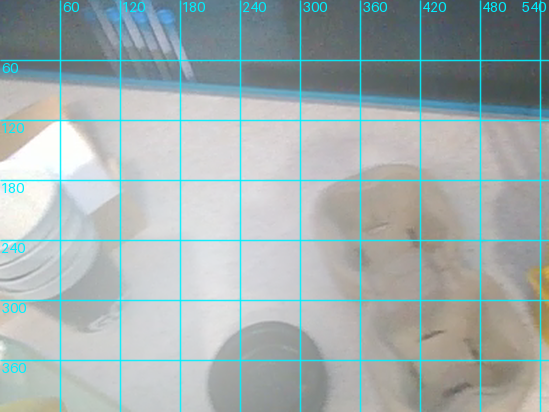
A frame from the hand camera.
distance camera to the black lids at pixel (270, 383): 42.2 centimeters
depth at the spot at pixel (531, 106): 57.0 centimeters
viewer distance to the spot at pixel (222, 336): 48.5 centimeters
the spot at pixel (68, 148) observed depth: 67.2 centimeters
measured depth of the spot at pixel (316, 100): 64.5 centimeters
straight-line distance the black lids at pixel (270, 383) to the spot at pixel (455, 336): 14.5 centimeters
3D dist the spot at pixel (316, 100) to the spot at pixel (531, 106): 24.0 centimeters
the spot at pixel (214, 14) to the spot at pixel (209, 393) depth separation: 22.6 centimeters
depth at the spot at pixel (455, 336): 39.2 centimeters
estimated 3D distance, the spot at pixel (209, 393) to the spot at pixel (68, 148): 38.4 centimeters
